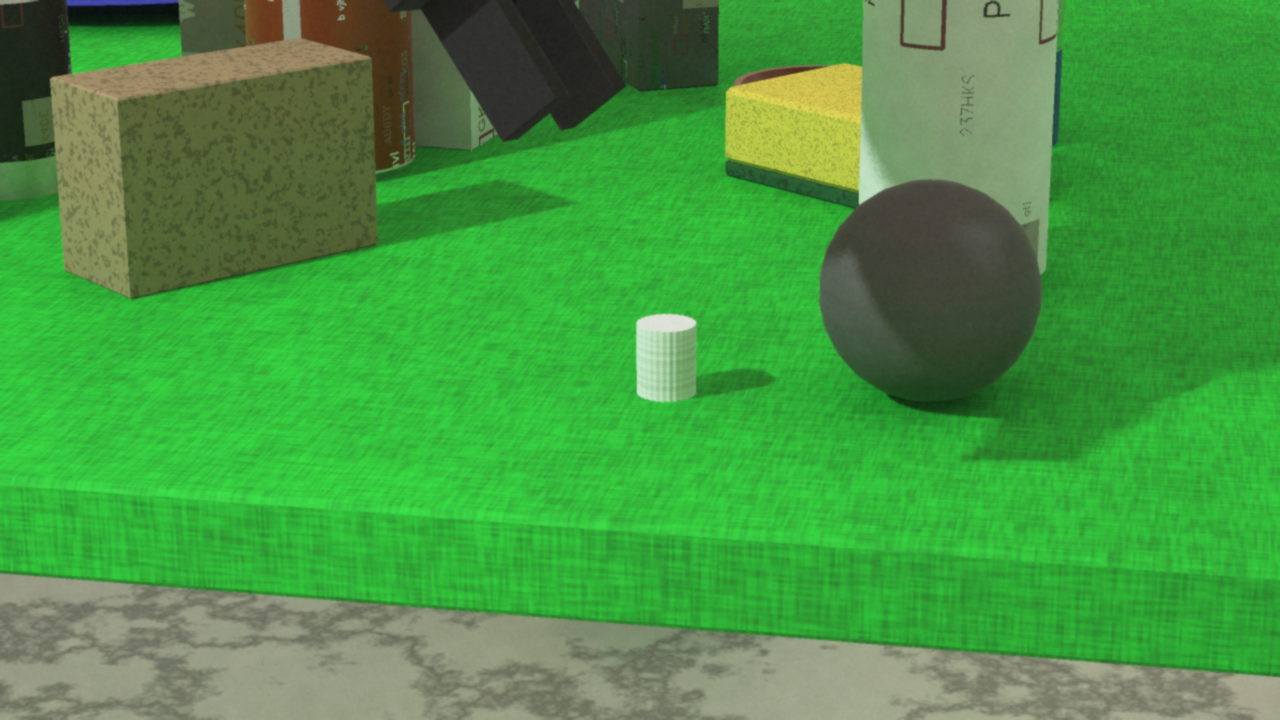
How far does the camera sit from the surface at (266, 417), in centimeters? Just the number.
78.5

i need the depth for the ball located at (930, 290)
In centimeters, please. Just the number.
75.8

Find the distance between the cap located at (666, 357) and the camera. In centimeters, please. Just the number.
79.3

